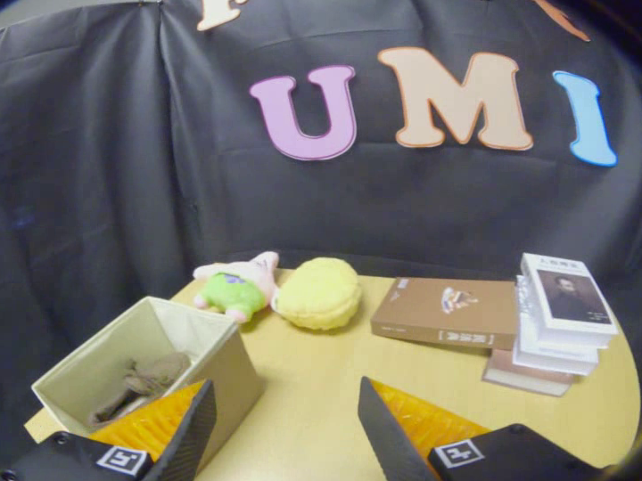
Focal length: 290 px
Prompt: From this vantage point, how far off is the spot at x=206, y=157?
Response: 35.4 inches

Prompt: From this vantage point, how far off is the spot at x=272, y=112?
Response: 31.4 inches

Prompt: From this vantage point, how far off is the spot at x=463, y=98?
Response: 22.6 inches

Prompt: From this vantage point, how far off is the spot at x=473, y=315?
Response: 17.5 inches

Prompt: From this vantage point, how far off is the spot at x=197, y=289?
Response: 29.4 inches

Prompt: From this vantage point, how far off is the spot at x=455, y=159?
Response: 26.0 inches

